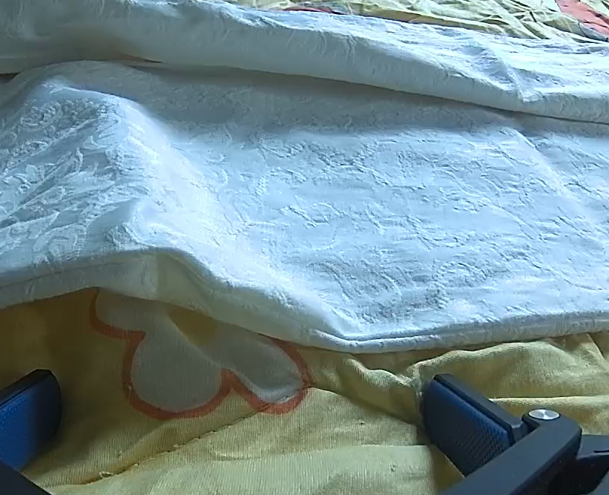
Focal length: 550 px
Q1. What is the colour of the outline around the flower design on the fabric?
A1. Orange-red

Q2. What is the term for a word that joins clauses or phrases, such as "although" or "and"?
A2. Such a word is called a conjunction.

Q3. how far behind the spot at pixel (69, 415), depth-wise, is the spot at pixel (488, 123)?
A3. Approx. 126 mm.

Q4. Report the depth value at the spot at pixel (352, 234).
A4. Approx. 182 mm.

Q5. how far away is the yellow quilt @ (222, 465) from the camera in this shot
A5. Approx. 116 mm.

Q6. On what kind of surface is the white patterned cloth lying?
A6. A yellow floral fabric

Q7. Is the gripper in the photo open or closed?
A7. The gripper is open, with its two jaws apart.

